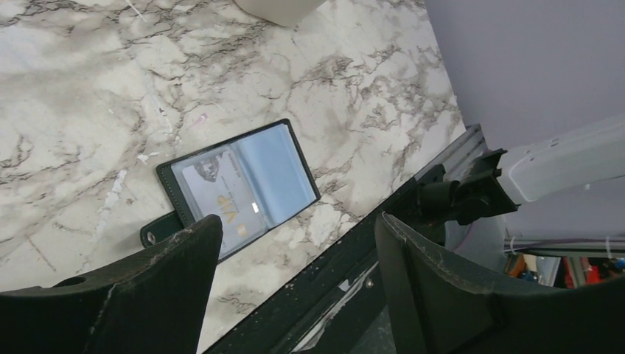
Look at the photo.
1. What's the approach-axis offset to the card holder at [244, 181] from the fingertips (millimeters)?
about 123 millimeters
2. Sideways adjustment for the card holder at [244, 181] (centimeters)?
6.3 centimeters to the left
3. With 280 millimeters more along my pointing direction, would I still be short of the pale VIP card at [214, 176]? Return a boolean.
false
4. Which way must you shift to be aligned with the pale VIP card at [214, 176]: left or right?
left
